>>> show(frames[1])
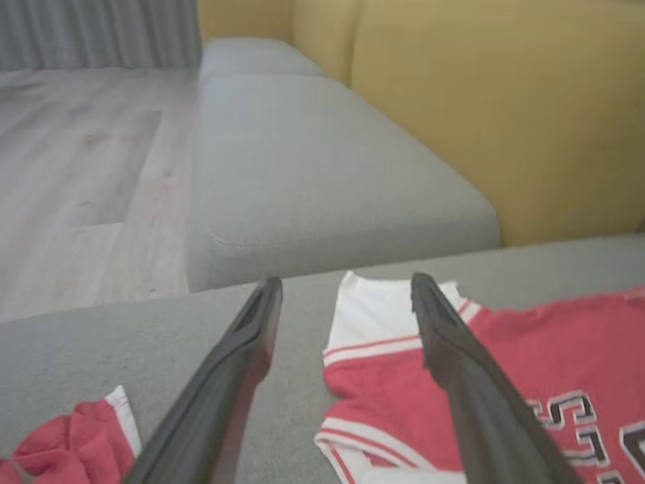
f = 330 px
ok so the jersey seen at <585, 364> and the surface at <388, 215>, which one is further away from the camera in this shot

The surface at <388, 215>

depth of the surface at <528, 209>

59.8 centimeters

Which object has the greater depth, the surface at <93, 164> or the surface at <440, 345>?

The surface at <93, 164>

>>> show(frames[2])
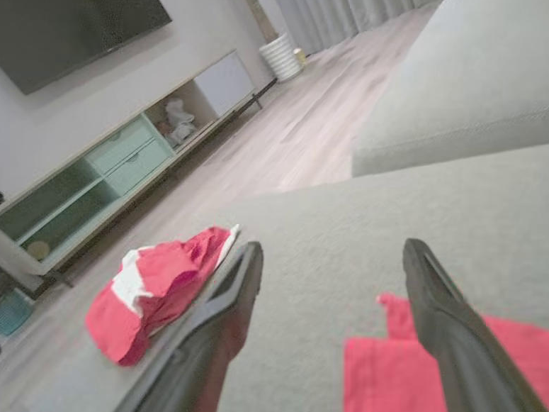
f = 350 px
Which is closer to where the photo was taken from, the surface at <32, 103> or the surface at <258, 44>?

The surface at <32, 103>

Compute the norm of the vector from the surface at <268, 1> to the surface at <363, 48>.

144.2 centimeters

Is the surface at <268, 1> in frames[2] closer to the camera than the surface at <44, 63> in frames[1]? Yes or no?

No

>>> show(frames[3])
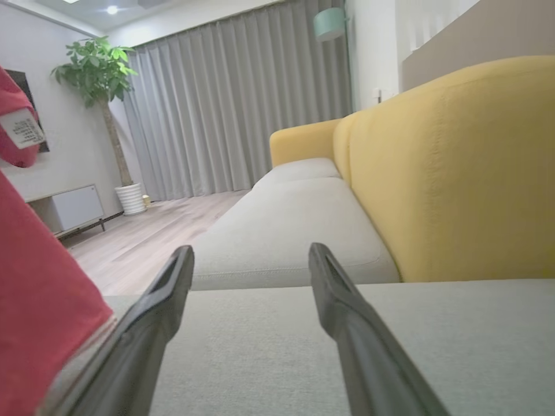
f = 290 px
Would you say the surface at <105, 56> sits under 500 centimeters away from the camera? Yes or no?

Yes

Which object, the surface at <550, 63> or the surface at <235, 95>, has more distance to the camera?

The surface at <235, 95>

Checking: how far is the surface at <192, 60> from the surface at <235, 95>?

71.9 centimeters

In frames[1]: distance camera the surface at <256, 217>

51.3 centimeters

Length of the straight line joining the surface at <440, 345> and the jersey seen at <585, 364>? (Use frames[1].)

29.3 centimeters

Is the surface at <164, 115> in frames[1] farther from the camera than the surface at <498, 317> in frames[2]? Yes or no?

Yes

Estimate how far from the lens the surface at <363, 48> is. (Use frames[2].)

296.8 centimeters

